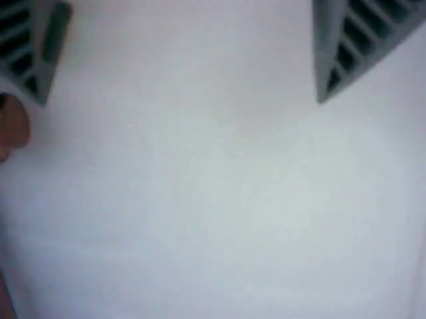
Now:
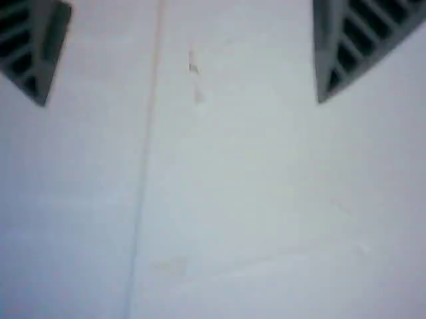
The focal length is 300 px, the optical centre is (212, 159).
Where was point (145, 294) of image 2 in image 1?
out of view
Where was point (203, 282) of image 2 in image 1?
out of view
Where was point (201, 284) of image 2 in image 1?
out of view
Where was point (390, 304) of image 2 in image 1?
out of view
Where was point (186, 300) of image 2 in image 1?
out of view
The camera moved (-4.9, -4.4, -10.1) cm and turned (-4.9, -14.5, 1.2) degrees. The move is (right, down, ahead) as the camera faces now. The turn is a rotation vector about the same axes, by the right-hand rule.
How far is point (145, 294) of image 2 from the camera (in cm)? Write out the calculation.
Same point in image 1: out of view, so can't triangulate
Depth by eye ~ 24.8 cm
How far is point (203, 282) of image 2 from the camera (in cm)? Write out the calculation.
Same point in image 1: out of view, so can't triangulate
Depth by eye ~ 25.1 cm
